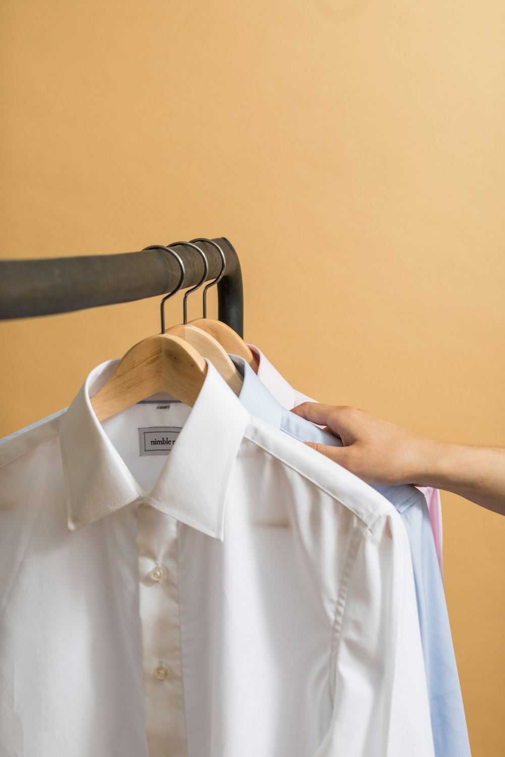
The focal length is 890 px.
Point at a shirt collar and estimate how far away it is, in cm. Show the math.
Location: (180, 470)
Edge pixels: (64, 467), (237, 450)
Apparent span = √((237 - 64)² + (467 - 450)²) = 174 px
Actual span ≈ 16.2 cm
Distance = focal length · actual span / apparent span = 890 · 16.2 / 174 = 82.9 cm
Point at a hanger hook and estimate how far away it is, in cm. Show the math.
Location: (180, 279)
Edge pixels: (163, 333), (169, 247)
Apparent span = √((169 - 163)² + (333 - 247)²) = 86 px
Actual span ≈ 7.9 cm
Distance = focal length · actual span / apparent span = 890 · 7.9 / 86 = 81.8 cm
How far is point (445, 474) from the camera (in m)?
0.90
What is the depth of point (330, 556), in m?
0.83
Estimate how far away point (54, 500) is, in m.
0.87
